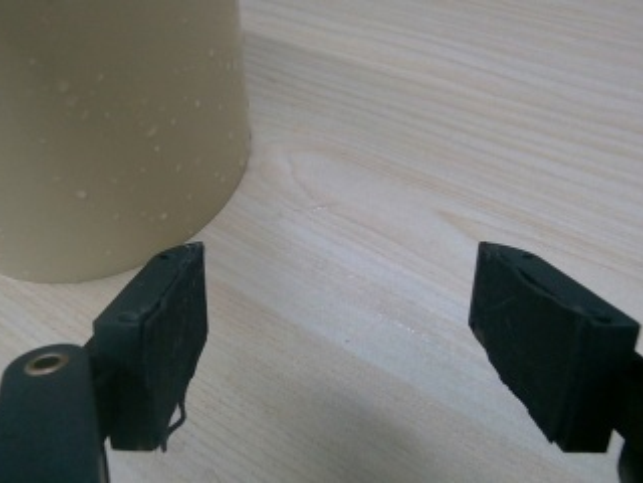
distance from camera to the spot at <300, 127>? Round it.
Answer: Approx. 21 centimetres
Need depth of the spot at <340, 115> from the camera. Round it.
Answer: Approx. 21 centimetres
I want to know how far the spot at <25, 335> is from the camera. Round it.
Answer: Approx. 15 centimetres
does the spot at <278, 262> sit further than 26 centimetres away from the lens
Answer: No
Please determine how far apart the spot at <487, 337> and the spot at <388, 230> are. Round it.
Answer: Approx. 8 centimetres
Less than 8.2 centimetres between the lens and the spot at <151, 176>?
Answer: No
